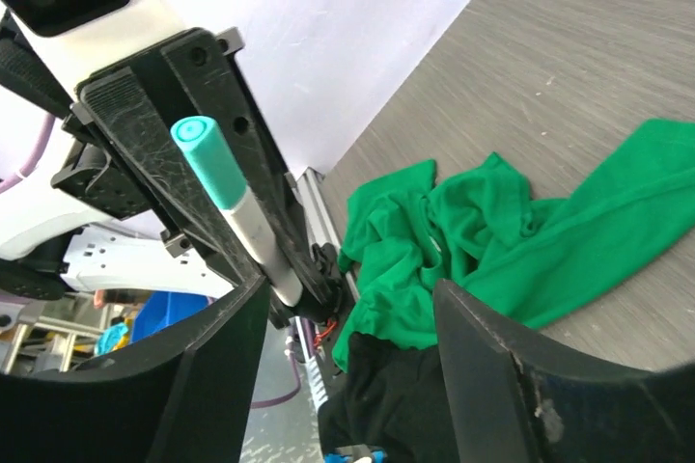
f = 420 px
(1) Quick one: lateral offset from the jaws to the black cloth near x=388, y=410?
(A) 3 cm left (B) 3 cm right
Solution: (B)
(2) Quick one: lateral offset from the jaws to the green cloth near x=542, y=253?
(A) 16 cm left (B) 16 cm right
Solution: (B)
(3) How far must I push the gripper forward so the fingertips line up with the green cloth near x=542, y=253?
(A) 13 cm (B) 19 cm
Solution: (A)
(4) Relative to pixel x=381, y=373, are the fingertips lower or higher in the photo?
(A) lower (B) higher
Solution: (B)
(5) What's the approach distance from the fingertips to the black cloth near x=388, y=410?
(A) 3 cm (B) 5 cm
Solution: (A)
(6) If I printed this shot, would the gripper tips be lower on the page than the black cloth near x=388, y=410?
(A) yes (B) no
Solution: (B)
